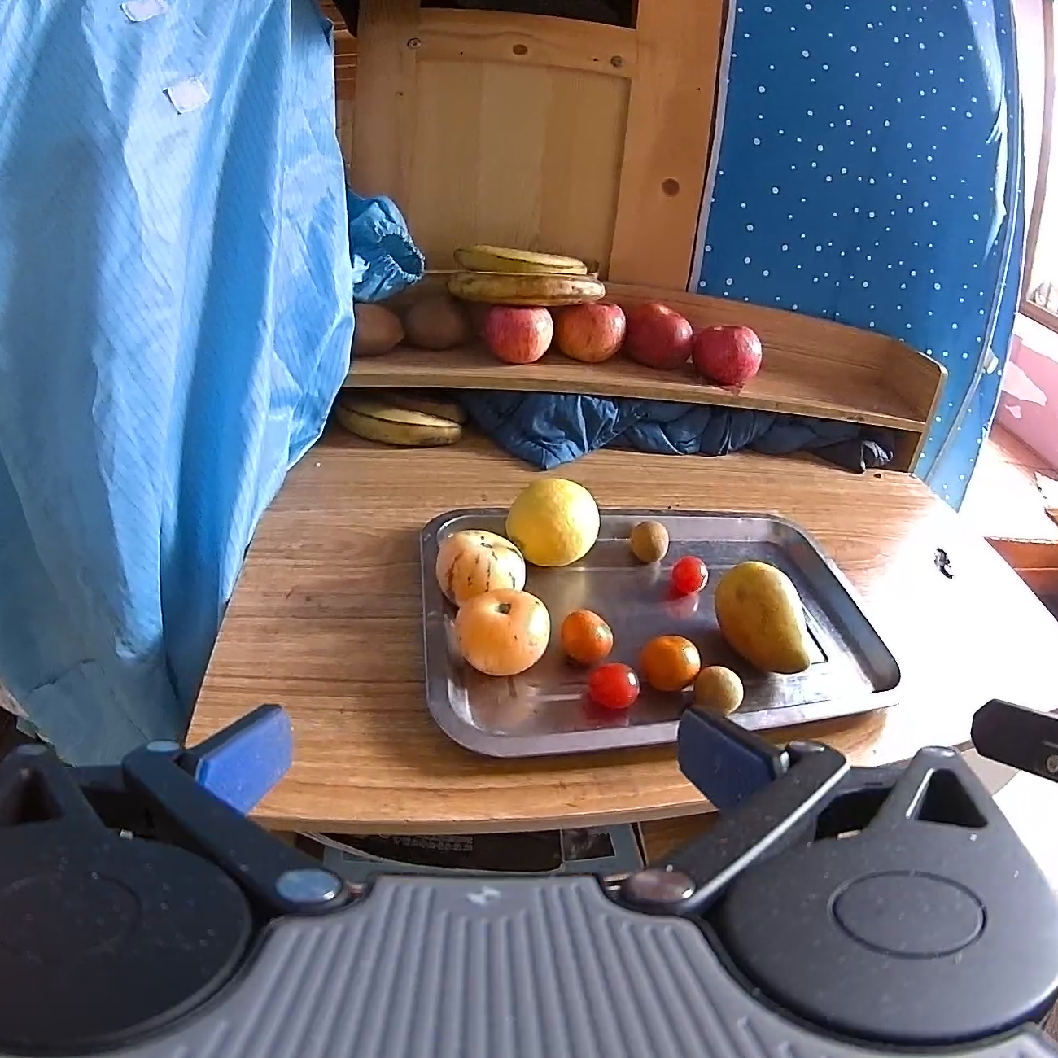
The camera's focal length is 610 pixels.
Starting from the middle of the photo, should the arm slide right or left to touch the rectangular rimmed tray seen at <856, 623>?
right
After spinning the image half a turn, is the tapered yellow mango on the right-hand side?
no
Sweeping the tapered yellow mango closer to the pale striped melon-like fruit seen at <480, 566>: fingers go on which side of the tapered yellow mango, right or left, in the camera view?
right
